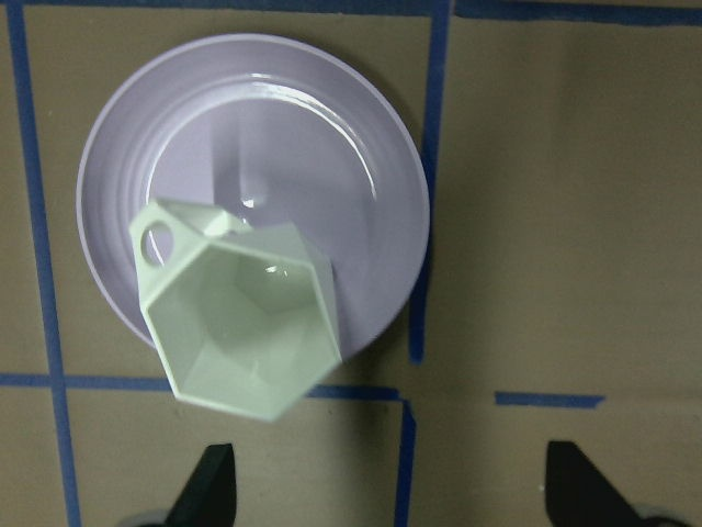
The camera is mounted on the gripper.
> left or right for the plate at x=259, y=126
Should be left.
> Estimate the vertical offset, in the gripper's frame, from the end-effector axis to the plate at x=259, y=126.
You'd move 0.125 m up.
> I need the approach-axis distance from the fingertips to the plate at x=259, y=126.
Around 0.157 m to go.
